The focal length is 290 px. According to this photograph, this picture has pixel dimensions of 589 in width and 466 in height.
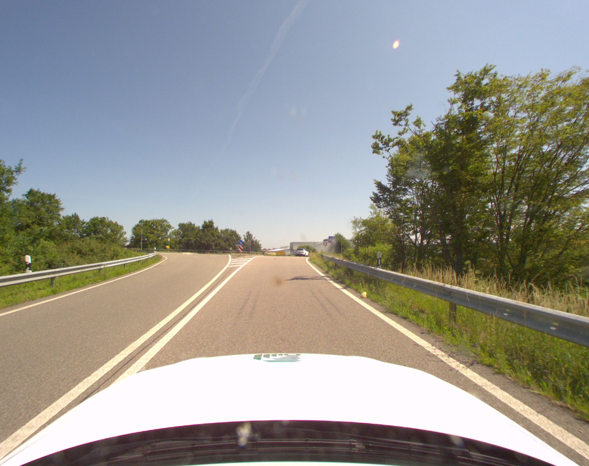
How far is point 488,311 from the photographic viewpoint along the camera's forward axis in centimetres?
447

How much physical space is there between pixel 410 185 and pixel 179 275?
14571 millimetres

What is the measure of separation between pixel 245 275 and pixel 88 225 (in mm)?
71854

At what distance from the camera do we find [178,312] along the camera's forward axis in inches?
249

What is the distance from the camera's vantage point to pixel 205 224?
7277 cm

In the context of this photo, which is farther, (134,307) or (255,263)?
(255,263)

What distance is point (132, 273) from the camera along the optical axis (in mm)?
16140

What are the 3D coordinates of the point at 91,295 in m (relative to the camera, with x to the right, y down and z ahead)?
(-6.40, 1.96, 8.64)

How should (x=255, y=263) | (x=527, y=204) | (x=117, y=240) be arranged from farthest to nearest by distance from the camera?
(x=117, y=240), (x=255, y=263), (x=527, y=204)

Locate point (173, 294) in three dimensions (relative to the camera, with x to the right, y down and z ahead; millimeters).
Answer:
(-3765, 1905, 8727)

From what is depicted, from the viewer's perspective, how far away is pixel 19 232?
1351cm

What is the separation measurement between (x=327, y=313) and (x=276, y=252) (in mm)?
67648

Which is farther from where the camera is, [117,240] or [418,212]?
[117,240]

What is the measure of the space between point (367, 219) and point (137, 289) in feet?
91.7

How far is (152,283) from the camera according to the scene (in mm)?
11382

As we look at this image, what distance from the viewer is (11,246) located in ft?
38.6

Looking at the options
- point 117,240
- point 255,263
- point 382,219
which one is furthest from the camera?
point 117,240

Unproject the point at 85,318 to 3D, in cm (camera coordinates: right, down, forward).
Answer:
(-448, 181, 586)

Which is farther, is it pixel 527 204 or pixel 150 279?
pixel 150 279

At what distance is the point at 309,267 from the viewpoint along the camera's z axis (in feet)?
61.6

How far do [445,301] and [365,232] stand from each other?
25927 millimetres

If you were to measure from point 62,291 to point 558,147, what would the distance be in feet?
54.9

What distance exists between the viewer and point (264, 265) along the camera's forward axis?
806 inches
